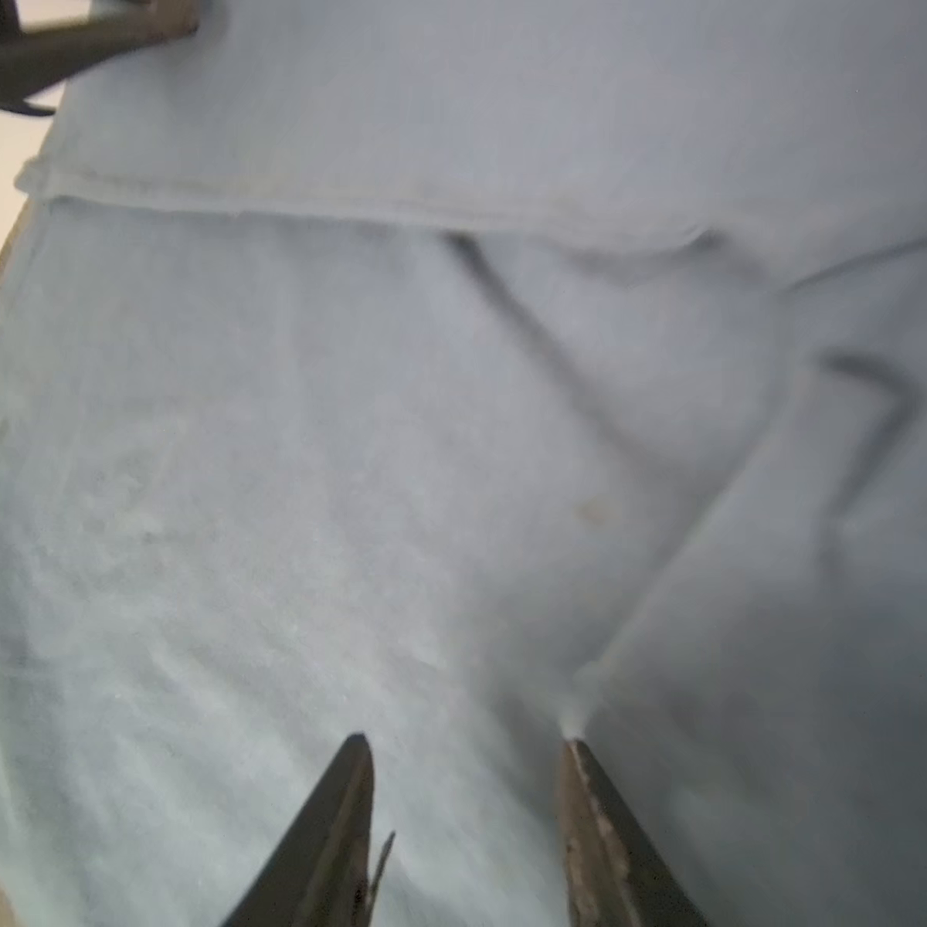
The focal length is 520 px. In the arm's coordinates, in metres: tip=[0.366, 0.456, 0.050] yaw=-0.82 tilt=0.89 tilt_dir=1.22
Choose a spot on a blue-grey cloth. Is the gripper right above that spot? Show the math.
Blue-grey cloth: at (773, 497)
Where the gripper would land: (515, 742)
Gap right in the image ≈ 0.056 m
Gap up in the image ≈ 0.044 m
Image right, in the arm's axes = (cos(yaw), sin(yaw)) = (cos(-0.82), sin(-0.82)) = (0.682, -0.731)
Image up, in the arm's axes = (-sin(yaw), cos(yaw)) = (0.731, 0.682)
Move = gap right * image right + gap up * image up = 0.056 * (0.682, -0.731) + 0.044 * (0.731, 0.682) = (0.070, -0.011) m
New position = tip + move = (0.366, 0.456) + (0.070, -0.011) = (0.436, 0.445) m
Distance to move = sqrt(0.070^2 + (-0.011)^2) = 0.071 m
Lined up (within 0.02 m)? 0.071 >= 0.02, so no
